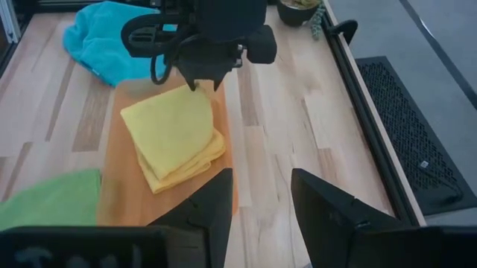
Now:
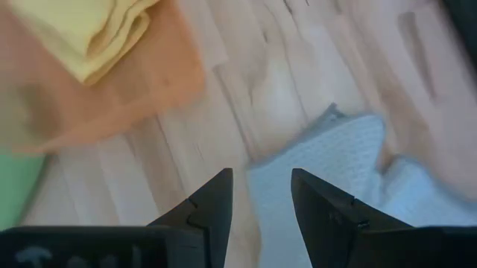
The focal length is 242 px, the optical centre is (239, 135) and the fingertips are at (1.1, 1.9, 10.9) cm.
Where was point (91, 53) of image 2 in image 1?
[165, 179]
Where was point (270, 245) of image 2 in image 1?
out of view
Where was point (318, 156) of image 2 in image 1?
out of view
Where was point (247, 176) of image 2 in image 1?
out of view
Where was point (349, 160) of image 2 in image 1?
out of view
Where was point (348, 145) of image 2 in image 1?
out of view
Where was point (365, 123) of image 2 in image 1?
out of view
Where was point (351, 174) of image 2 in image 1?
out of view
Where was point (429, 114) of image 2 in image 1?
out of view
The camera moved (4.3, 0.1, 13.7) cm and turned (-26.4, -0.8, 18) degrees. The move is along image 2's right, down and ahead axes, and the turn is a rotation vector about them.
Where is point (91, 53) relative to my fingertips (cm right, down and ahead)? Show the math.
Same point in image 1: (165, 179)
Lens distortion: small
Without the rotation = (165, 179) rotated by (26.4, 0.8, -18) degrees = (168, 88)
Parallax in x = 168 - 91 = 77 px
Pixels from centre = 168 - 239 = -71 px
Depth = (focal length * move right - pixels from centre * move ahead) / parallax = (242 * 4.3 - (-71) * 13.7) / 77 = (1040.6 - (-972.7)) / 77 = 2013.3 / 77 = 26.1 cm
Right of the camera: about -16.2 cm
Down from the camera: about -9.0 cm
Offset = (right, down, depth) - fingertips = (-16.2, -9.0, 26.1) - (1.1, 1.9, 10.9) = (-17.3, -10.9, 15.2) cm
Between the fingers? no
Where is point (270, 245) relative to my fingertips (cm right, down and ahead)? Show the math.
Same point in image 1: out of view, so can't triangulate
Estimated depth: about 22.6 cm
Right of the camera = (x - centre x) * depth / focal length = (270 - 239) * 22.6 / 242 = 2.9 cm
Down from the camera = (y - centre y) * depth / focal length = (245 - 135) * 22.6 / 242 = 10.3 cm
Offset = (right, down, depth) - fingertips = (2.9, 10.3, 22.6) - (1.1, 1.9, 10.9) = (1.8, 8.4, 11.7) cm
Between the fingers? no
